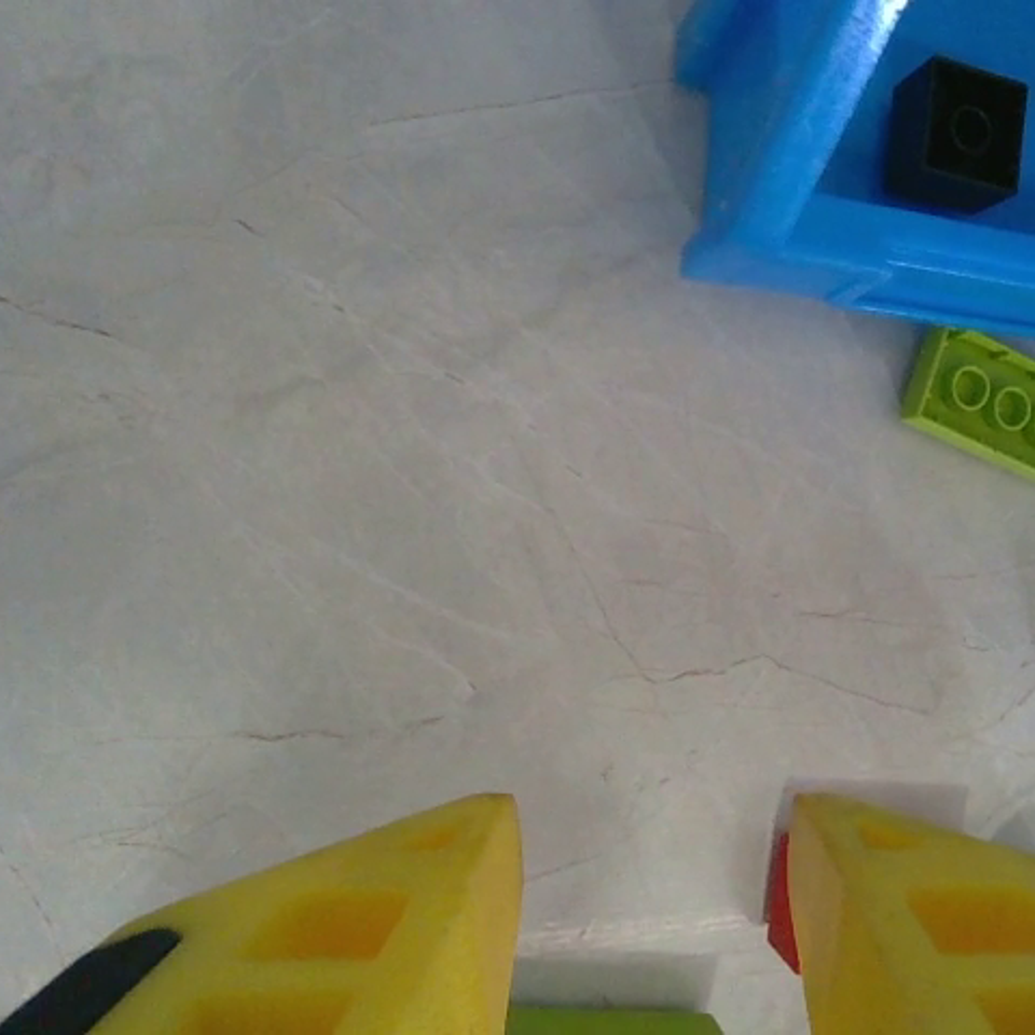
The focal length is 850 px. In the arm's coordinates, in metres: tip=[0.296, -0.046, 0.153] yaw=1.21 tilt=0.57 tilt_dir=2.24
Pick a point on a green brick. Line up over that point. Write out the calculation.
Green brick: at (984, 397)
Spot straight below the gripper: (490, 668)
Gap right in the picture ≈ 0.143 m
Gap up in the picture ≈ 0.075 m
Picture right, in the arm's axes = (cos(yaw), sin(yaw)) = (cos(1.21), sin(1.21)) = (0.353, 0.936)
Picture up, in the arm's axes = (-sin(yaw), cos(yaw)) = (-0.936, 0.353)
Move = gap right * picture right + gap up * picture up = 0.143 * (0.353, 0.936) + 0.075 * (-0.936, 0.353) = (-0.020, 0.160) m
Target = tip + move = (0.296, -0.046) + (-0.020, 0.160) = (0.276, 0.114) m
Length of the move = sqrt((-0.020)^2 + 0.160^2) = 0.161 m
Lined up to begin with (within 0.02 m)? 0.161 >= 0.02, so no
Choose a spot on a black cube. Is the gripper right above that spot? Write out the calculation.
Black cube: at (954, 156)
Spot straight below the gripper: (490, 668)
Gap right in the picture ≈ 0.119 m
Gap up in the picture ≈ 0.137 m
Picture right, in the arm's axes = (cos(yaw), sin(yaw)) = (cos(1.21), sin(1.21)) = (0.353, 0.936)
Picture up, in the arm's axes = (-sin(yaw), cos(yaw)) = (-0.936, 0.353)
Move = gap right * picture right + gap up * picture up = 0.119 * (0.353, 0.936) + 0.137 * (-0.936, 0.353) = (-0.086, 0.160) m
Target = tip + move = (0.296, -0.046) + (-0.086, 0.160) = (0.210, 0.114) m
Length of the move = sqrt((-0.086)^2 + 0.160^2) = 0.182 m
Lined up (within 0.02 m)? 0.182 >= 0.02, so no
